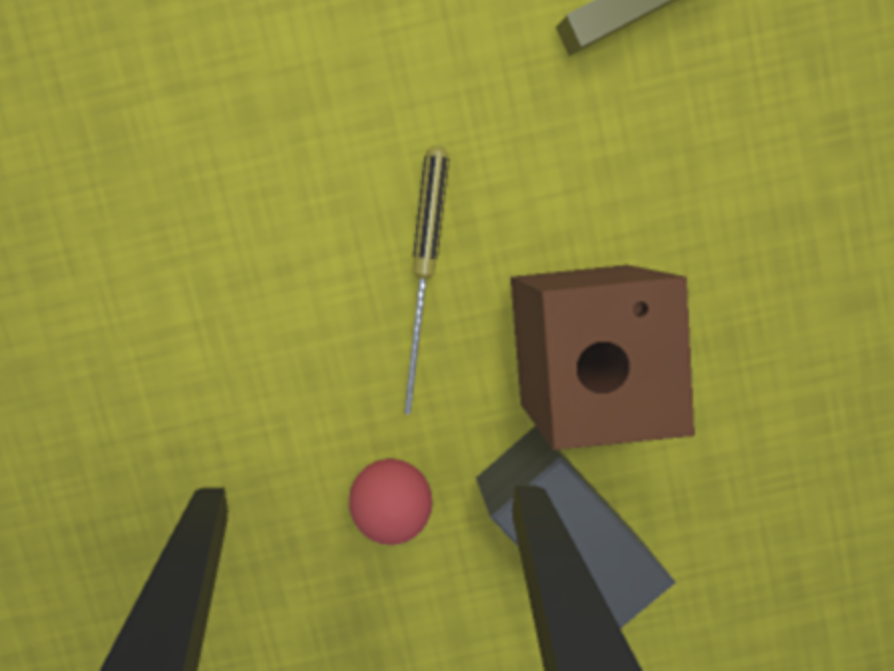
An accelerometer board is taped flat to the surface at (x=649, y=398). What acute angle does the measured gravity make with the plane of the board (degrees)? 90
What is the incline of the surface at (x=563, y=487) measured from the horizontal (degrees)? 0
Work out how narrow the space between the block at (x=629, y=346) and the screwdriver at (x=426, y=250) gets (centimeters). 3.6
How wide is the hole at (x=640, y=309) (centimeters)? 0.6
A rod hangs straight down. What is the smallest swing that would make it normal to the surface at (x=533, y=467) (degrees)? 89
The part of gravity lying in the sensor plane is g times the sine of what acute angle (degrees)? 11
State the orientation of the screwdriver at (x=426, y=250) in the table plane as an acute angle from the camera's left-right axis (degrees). 83
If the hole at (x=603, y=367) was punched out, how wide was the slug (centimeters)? 2.1
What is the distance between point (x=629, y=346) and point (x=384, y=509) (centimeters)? 12.8
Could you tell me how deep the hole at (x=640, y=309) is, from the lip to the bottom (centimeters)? 0.7
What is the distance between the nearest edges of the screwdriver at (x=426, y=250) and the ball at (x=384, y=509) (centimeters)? 2.2
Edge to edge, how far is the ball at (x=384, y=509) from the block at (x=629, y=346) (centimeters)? 5.7
